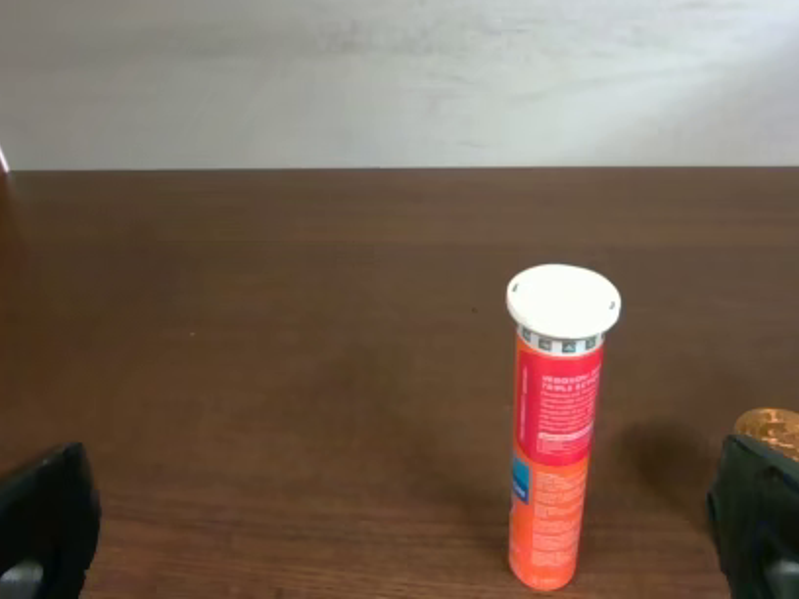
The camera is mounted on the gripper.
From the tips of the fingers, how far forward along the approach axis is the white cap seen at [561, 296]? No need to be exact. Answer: 9 cm from the fingertips.
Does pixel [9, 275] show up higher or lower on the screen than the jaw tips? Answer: Pixel [9, 275] is higher in the image.
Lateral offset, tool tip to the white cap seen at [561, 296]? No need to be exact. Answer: Just about 5 cm to the right.
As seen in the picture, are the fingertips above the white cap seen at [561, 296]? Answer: No.
